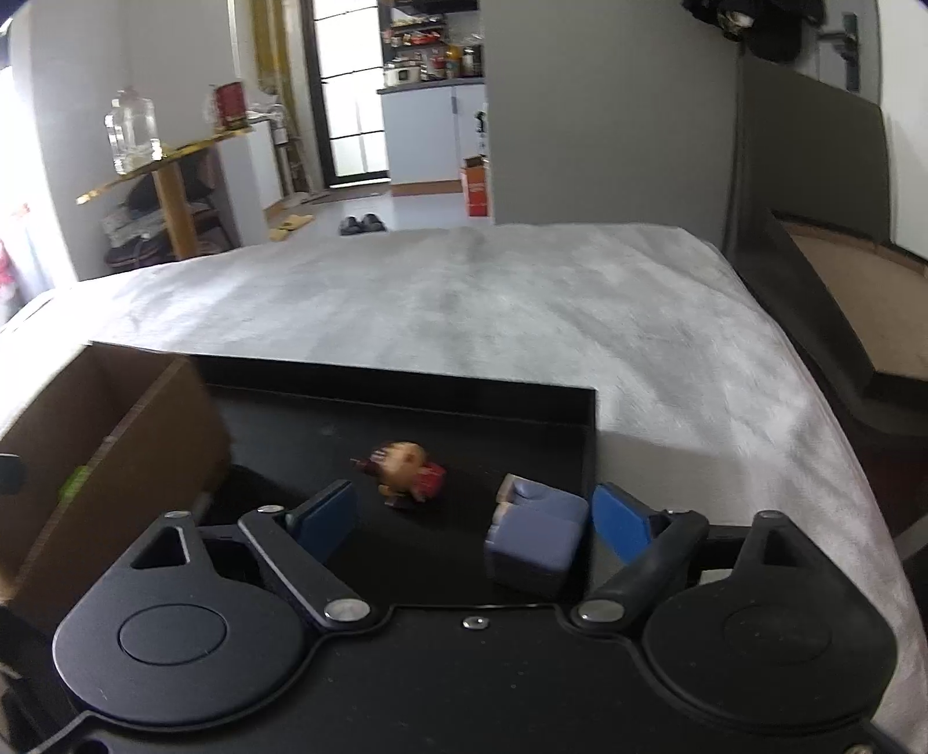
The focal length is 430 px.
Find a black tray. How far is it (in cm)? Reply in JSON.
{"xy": [297, 422], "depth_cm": 32.3}
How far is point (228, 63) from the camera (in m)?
1.347
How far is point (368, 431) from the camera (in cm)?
31.1
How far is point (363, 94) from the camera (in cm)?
275.4
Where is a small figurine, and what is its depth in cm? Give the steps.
Position in the image: (401, 467)
Edges: (383, 446), (426, 500)
Span in the image = sqrt((426 - 383)^2 + (500 - 446)^2) = 69 px
True span: about 4.1 cm
Distance from the camera = focal length * true span / span in the image = 430 * 4.1 / 69 = 25.6 cm
